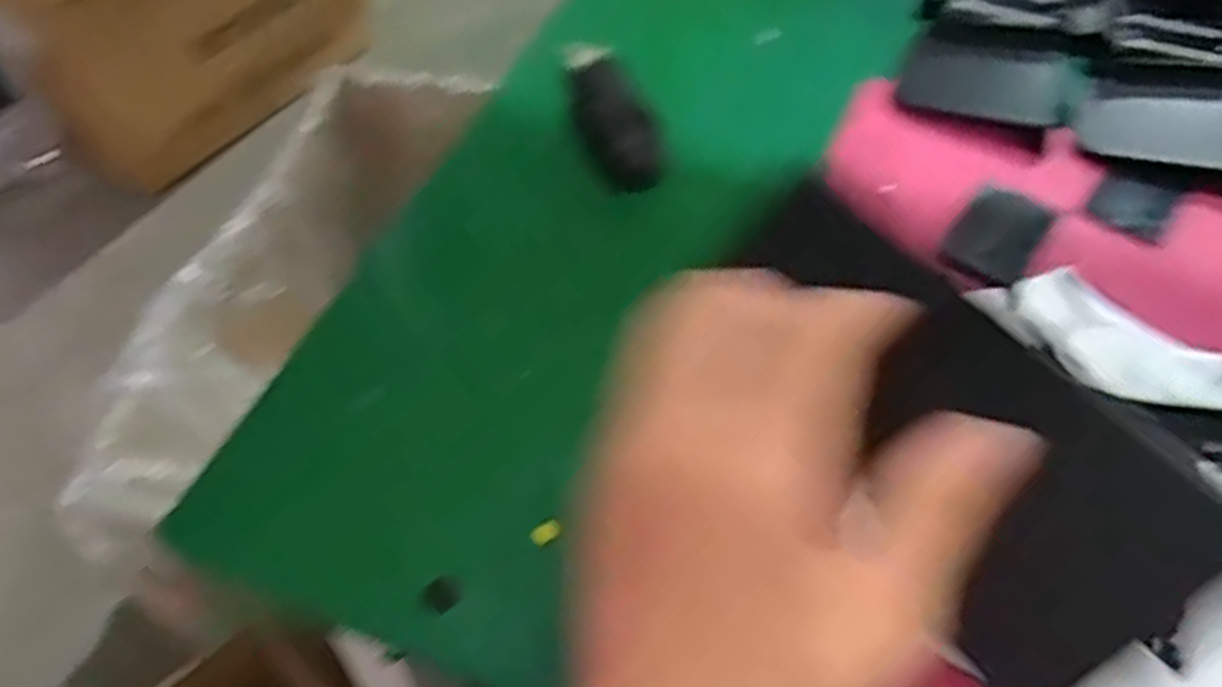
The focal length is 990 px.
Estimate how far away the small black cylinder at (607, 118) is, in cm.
45.9
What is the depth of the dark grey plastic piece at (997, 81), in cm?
48.5
